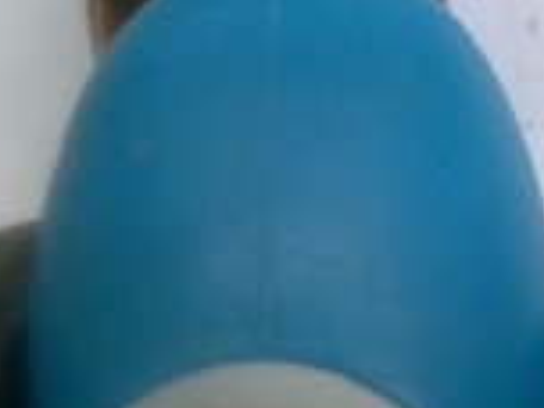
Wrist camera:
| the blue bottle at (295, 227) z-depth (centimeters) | 7 |
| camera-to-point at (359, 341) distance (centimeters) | 7 |
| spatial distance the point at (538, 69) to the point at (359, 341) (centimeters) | 34 |
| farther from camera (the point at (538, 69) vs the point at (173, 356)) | point at (538, 69) |
